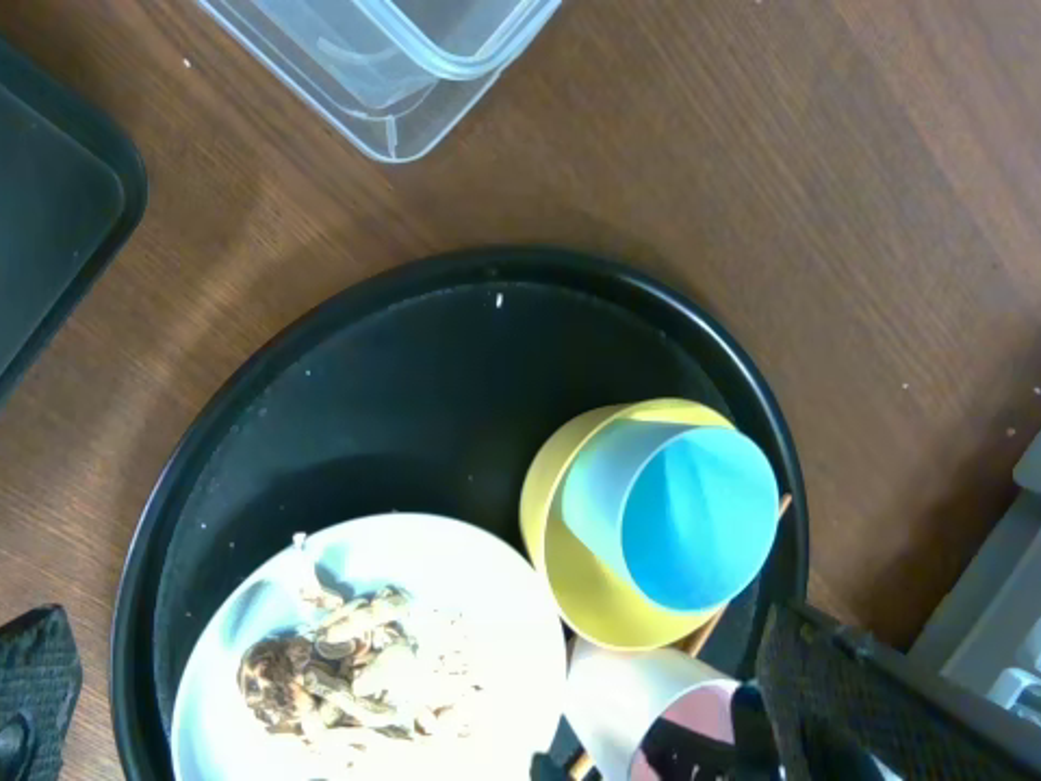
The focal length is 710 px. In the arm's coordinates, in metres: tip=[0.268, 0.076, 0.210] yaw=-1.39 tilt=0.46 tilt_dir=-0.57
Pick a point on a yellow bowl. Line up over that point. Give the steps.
Yellow bowl: at (571, 543)
Where the gripper would land: (259, 409)
Gap right in the image ≈ 0.135 m
Gap up in the image ≈ -0.063 m
Image right, in the arm's axes = (cos(yaw), sin(yaw)) = (cos(-1.39), sin(-1.39)) = (0.180, -0.984)
Image up, in the arm's axes = (-sin(yaw), cos(yaw)) = (0.984, 0.180)
Move = gap right × image right + gap up × image up = 0.135 × (0.180, -0.984) + (-0.063) × (0.984, 0.180) = (-0.038, -0.144) m
Target = tip + move = (0.268, 0.076) + (-0.038, -0.144) = (0.230, -0.068) m
Length of the move = √((-0.038)² + (-0.144)²) = 0.149 m
Lined up before the move (within 0.02 m)? 0.149 ≥ 0.02, so no
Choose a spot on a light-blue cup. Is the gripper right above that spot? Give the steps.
Light-blue cup: at (697, 517)
Where the gripper would land: (259, 409)
Gap right in the image ≈ 0.186 m
Gap up in the image ≈ -0.049 m
Image right, in the arm's axes = (cos(yaw), sin(yaw)) = (cos(-1.39), sin(-1.39)) = (0.180, -0.984)
Image up, in the arm's axes = (-sin(yaw), cos(yaw)) = (0.984, 0.180)
Move = gap right × image right + gap up × image up = 0.186 × (0.180, -0.984) + (-0.049) × (0.984, 0.180) = (-0.015, -0.192) m
Target = tip + move = (0.268, 0.076) + (-0.015, -0.192) = (0.253, -0.116) m
Length of the move = √((-0.015)² + (-0.192)²) = 0.193 m
Lined up (within 0.02 m)? 0.193 ≥ 0.02, so no
